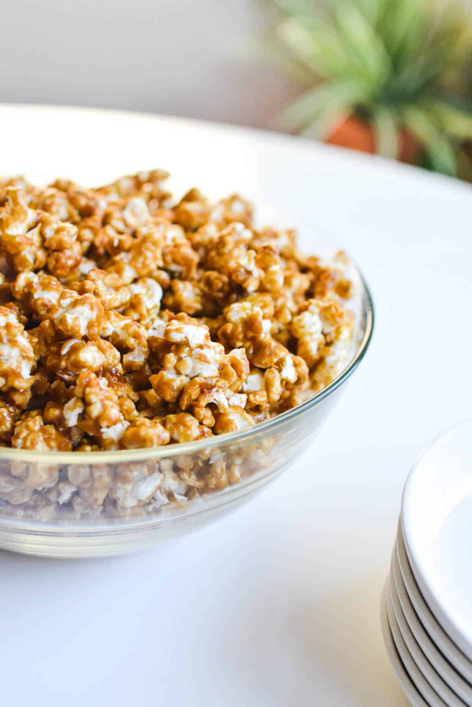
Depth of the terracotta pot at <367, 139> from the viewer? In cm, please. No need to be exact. ~161 cm
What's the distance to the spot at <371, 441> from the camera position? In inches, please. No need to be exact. ~34 in
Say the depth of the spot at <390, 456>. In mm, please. ~858 mm
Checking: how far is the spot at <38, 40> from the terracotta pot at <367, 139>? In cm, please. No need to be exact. ~49 cm
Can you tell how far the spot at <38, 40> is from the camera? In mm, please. ~1611 mm
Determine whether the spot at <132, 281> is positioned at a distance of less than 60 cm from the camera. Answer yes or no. no
